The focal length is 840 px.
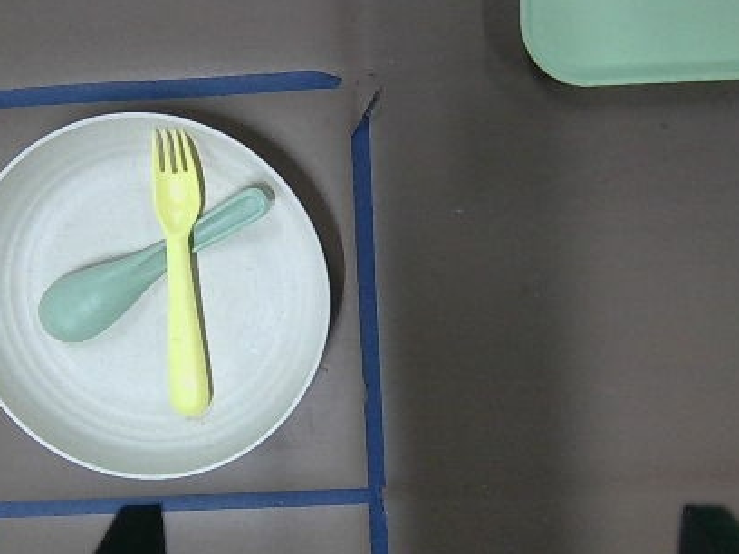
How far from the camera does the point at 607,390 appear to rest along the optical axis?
48.3 cm

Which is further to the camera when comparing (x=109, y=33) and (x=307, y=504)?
(x=307, y=504)

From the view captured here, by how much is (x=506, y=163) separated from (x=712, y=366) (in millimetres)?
165

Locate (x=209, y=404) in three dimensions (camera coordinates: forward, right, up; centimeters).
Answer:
(47.9, -9.2, -7.3)

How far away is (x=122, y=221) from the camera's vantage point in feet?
1.515

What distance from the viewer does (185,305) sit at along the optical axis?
1.518 feet

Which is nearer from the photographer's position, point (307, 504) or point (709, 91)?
point (709, 91)

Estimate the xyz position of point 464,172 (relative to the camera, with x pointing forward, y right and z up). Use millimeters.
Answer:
(459, 52, 57)

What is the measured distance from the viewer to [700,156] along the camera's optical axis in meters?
0.458

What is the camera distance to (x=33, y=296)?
1.537 ft

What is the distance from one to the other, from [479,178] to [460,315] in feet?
0.256

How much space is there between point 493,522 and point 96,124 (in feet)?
1.043

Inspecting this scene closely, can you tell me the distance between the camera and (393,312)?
0.474 meters

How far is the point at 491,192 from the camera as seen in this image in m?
0.461

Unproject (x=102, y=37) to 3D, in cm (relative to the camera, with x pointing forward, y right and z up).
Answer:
(44.3, -14.4, 12.9)

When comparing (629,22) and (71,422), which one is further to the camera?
(71,422)

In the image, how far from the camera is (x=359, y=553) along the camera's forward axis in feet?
1.647

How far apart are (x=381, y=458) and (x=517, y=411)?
0.272 ft

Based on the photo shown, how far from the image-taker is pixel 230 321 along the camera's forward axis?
474mm

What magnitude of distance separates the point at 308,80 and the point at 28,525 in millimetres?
312

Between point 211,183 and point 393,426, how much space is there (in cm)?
17.3
